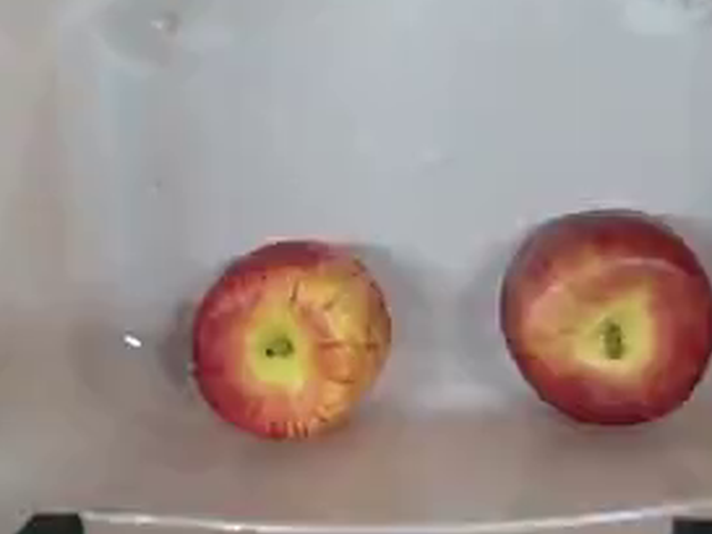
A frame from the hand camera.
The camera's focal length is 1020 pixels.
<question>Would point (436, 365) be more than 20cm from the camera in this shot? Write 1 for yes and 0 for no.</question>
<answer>1</answer>
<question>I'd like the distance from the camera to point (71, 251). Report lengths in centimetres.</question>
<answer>Somewhere near 41cm.</answer>
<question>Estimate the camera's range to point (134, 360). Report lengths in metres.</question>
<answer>Roughly 0.42m.</answer>
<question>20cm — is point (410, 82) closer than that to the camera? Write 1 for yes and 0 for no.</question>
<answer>0</answer>
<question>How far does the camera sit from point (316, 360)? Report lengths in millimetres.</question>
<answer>About 349mm from the camera.</answer>
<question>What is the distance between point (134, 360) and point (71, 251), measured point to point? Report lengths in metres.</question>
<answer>They're about 0.05m apart.</answer>
